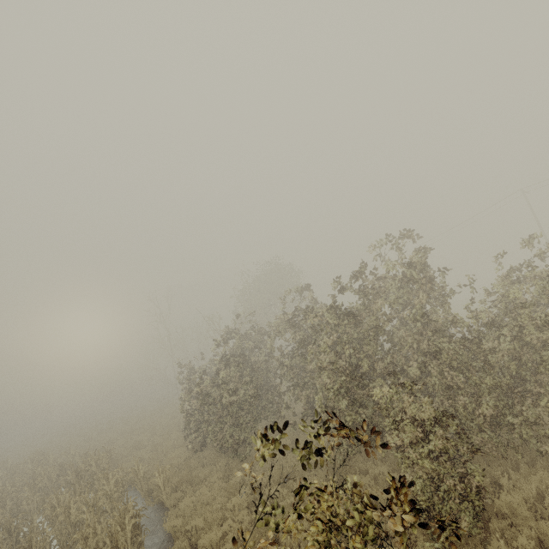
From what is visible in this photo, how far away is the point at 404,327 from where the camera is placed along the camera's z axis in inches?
415

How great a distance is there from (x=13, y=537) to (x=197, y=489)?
23.7ft

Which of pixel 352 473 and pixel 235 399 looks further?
pixel 235 399

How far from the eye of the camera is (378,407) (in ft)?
19.0

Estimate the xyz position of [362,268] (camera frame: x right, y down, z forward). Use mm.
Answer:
(3348, -245, 10453)

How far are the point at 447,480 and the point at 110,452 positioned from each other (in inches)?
735

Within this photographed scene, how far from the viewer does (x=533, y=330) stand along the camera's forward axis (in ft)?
24.2

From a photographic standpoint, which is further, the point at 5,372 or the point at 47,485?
the point at 5,372

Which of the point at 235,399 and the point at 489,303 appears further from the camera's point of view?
the point at 489,303

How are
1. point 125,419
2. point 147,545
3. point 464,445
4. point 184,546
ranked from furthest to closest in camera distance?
point 125,419 > point 147,545 > point 184,546 > point 464,445

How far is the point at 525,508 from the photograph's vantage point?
225 inches

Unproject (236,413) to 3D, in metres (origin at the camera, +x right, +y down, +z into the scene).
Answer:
(-1.71, 6.24, 12.30)

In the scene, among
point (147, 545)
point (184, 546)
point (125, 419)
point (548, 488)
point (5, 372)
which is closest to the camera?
point (548, 488)

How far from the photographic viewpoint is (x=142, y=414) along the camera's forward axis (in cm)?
3128

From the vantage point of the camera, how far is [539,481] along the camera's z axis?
643 centimetres

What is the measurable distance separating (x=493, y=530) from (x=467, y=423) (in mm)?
2300

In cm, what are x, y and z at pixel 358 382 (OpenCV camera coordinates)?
(255, 325, 829)

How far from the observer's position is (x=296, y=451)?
226 centimetres

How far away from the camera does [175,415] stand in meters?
25.2
